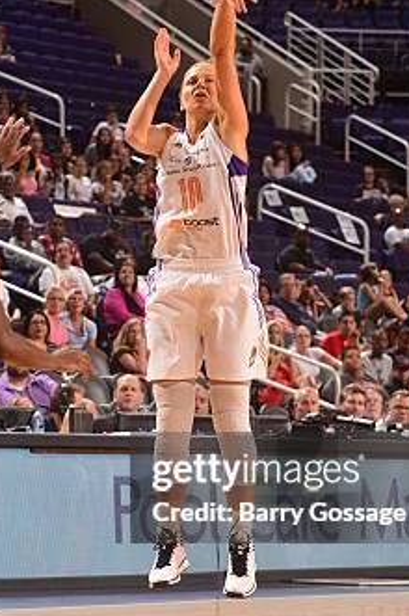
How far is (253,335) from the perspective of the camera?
31.7 ft

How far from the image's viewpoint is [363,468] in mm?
14343

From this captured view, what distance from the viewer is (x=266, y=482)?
45.4 feet

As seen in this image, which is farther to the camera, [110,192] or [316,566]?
[110,192]

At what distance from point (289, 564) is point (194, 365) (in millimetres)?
4639

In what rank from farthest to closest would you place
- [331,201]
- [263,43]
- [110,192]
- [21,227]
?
1. [263,43]
2. [331,201]
3. [110,192]
4. [21,227]

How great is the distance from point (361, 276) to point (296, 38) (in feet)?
44.5

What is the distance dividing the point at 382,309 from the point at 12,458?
369 inches

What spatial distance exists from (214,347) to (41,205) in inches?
460

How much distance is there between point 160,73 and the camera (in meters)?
9.66

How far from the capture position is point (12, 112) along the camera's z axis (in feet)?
76.1

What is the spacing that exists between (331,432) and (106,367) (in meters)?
2.62

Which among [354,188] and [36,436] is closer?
[36,436]

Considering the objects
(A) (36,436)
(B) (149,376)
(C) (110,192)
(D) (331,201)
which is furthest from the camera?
(D) (331,201)

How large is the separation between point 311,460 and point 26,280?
5117mm

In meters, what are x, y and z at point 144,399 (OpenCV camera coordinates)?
(-0.44, 0.67, 14.88)

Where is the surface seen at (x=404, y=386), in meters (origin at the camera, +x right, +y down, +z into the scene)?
(1.80, 0.70, 18.35)

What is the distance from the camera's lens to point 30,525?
12577 millimetres

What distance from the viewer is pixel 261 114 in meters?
31.4

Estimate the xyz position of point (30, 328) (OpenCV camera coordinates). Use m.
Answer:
(-1.25, 0.15, 14.66)

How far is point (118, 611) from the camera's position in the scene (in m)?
11.2

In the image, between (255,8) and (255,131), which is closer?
(255,131)

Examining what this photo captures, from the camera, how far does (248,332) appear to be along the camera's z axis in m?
9.60
